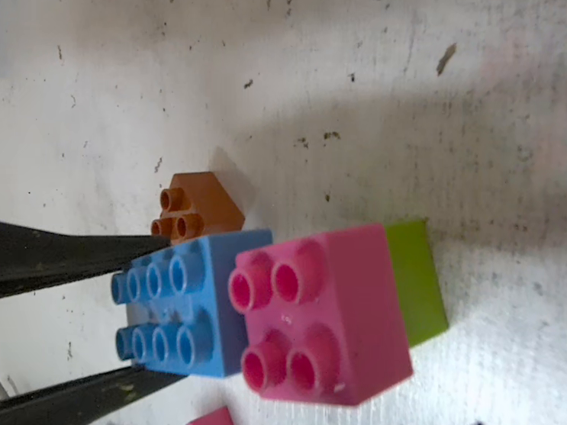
In image coordinates, is the pink brick located at (314, 291) located right or left of the lime green brick located at (420, 301)?
Left.
The location of the dark blue lego brick located at (182, 333): how do I move the lime green brick located at (420, 301) there, using the camera's left/right, up/down and forward/back?
6.7cm left / 1.0cm down / 0.6cm forward.
The pink brick located at (314, 291) narrower than 2cm?
No.
